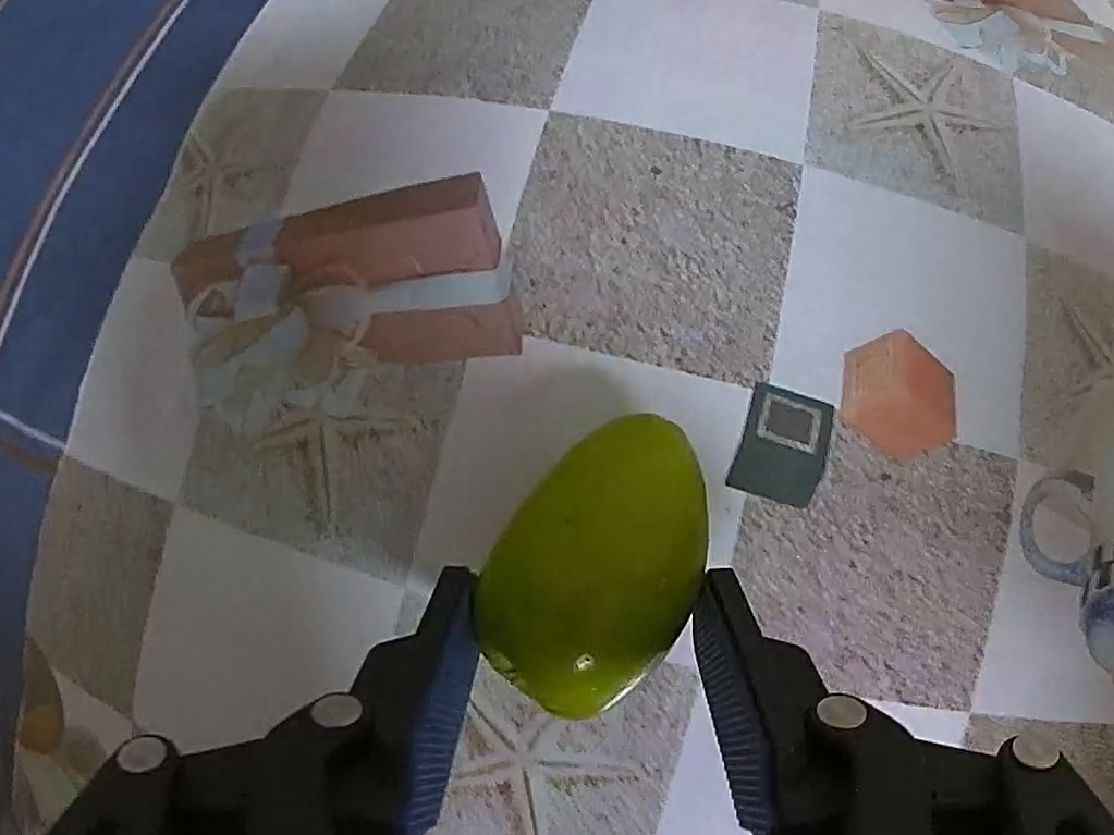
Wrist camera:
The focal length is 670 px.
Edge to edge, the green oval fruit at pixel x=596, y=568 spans 3.5 centimetres.
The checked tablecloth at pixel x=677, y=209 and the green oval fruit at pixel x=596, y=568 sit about 9.3 centimetres from each other.
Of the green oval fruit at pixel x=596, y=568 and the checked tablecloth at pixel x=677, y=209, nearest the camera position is the green oval fruit.
